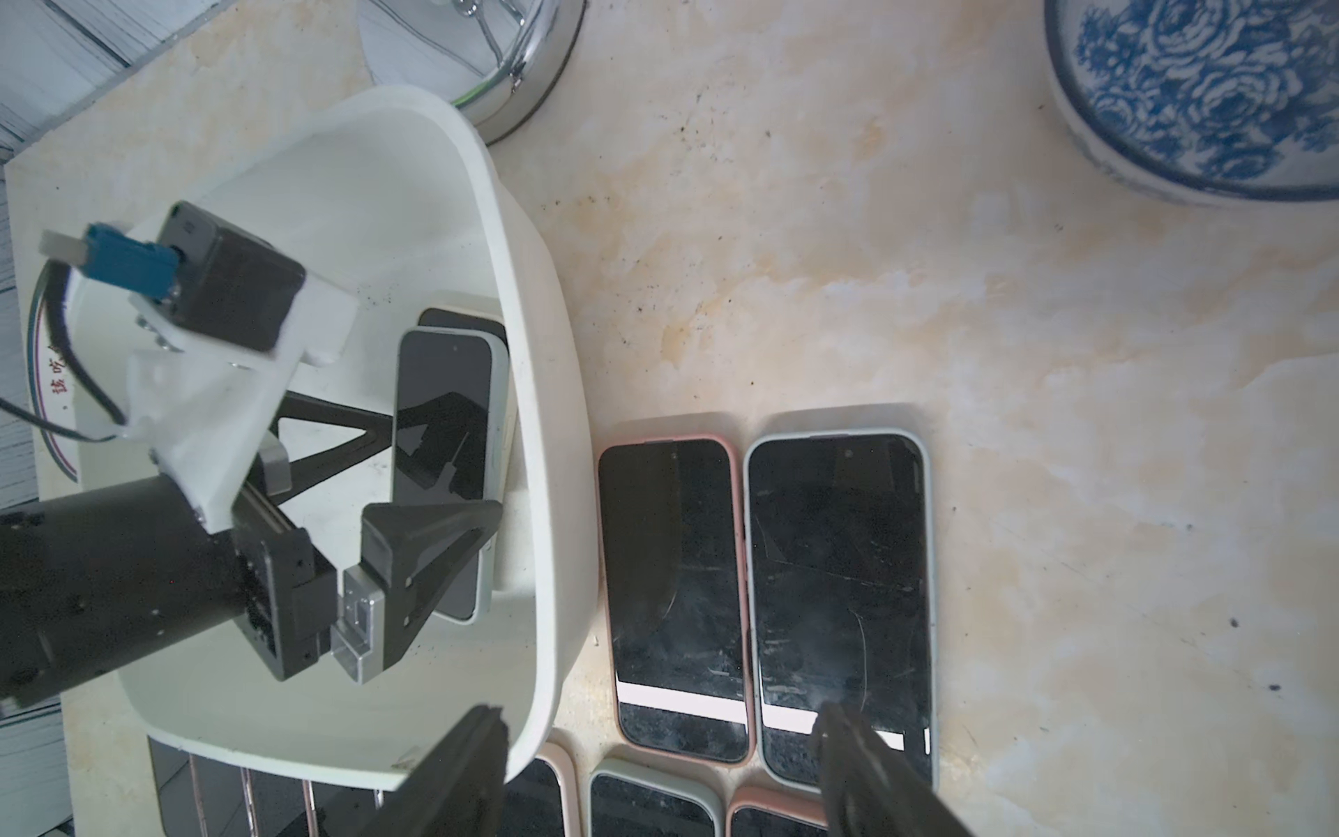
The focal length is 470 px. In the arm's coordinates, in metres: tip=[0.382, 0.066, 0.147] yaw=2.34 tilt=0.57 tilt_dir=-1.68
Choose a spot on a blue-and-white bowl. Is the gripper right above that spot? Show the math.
Blue-and-white bowl: at (1197, 88)
Where the gripper would land: (771, 552)
Gap right in the picture ≈ 0.134 m
Gap up in the picture ≈ 0.156 m
Picture right, in the arm's axes = (cos(yaw), sin(yaw)) = (cos(2.34), sin(2.34)) = (-0.696, 0.718)
Picture up, in the arm's axes = (-sin(yaw), cos(yaw)) = (-0.718, -0.696)
Move = gap right × picture right + gap up × picture up = 0.134 × (-0.696, 0.718) + 0.156 × (-0.718, -0.696) = (-0.205, -0.012) m
Goal = tip + move = (0.382, 0.066) + (-0.205, -0.012) = (0.177, 0.054) m
Distance to move = √((-0.205)² + (-0.012)²) = 0.205 m
Lined up (within 0.02 m)? 0.205 ≥ 0.02, so no
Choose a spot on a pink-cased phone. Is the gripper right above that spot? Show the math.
Pink-cased phone: at (690, 437)
Where the gripper would land: (771, 552)
Gap right in the picture ≈ -0.038 m
Gap up in the picture ≈ 0.047 m
Picture right, in the arm's axes = (cos(yaw), sin(yaw)) = (cos(2.34), sin(2.34)) = (-0.696, 0.718)
Picture up, in the arm's axes = (-sin(yaw), cos(yaw)) = (-0.718, -0.696)
Move = gap right × picture right + gap up × picture up = -0.038 × (-0.696, 0.718) + 0.047 × (-0.718, -0.696) = (-0.007, -0.060) m
Goal = tip + move = (0.382, 0.066) + (-0.007, -0.060) = (0.375, 0.006) m
Distance to move = √((-0.007)² + (-0.060)²) = 0.060 m
Lined up (within 0.02 m)? 0.060 ≥ 0.02, so no
